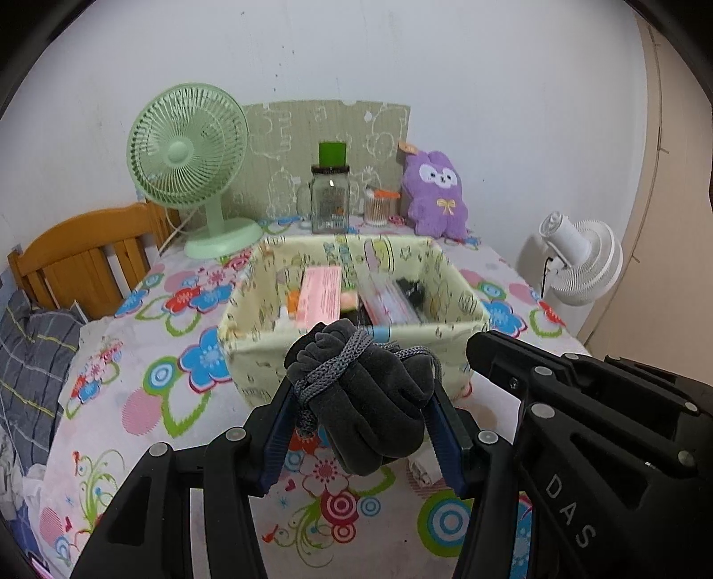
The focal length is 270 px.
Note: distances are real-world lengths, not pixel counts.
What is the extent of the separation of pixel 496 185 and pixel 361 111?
1.354 feet

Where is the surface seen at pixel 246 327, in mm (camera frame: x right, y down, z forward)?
(-88, 13, 202)

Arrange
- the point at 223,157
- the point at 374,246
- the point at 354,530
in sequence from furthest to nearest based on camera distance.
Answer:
1. the point at 223,157
2. the point at 374,246
3. the point at 354,530

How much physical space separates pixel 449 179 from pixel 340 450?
1.919ft

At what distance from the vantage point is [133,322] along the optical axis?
303mm

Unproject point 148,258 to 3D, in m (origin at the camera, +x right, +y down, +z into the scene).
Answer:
(-0.581, -0.147, 0.582)

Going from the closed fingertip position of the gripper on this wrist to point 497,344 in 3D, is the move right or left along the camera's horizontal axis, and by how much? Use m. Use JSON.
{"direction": "right", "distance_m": 0.060}

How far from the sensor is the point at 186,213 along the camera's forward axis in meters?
0.549

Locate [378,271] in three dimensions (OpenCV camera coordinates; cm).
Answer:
(2.1, -4.5, 30.8)

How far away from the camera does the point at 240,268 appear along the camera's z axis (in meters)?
0.423

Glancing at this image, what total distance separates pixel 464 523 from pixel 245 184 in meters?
0.695

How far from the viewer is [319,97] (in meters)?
0.454

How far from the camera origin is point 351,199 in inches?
24.40

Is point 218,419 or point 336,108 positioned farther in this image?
point 336,108

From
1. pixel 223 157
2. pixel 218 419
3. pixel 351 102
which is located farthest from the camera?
pixel 351 102

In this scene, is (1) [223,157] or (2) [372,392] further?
(1) [223,157]

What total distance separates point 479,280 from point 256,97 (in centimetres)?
58.6

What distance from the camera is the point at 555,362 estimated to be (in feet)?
0.276

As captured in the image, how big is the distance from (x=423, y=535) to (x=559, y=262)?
779 mm

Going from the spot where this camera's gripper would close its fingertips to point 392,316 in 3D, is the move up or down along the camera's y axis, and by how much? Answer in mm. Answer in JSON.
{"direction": "up", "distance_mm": 30}

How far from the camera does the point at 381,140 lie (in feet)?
1.763

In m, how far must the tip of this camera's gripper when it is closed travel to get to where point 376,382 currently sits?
0.033

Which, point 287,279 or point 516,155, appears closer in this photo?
point 287,279

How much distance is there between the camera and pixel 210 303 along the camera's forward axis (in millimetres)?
346

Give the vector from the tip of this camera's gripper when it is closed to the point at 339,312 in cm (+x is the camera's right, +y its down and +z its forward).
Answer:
(-1.9, -3.3, 13.6)

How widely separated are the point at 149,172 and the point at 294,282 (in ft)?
1.056

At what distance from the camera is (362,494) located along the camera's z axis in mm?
173
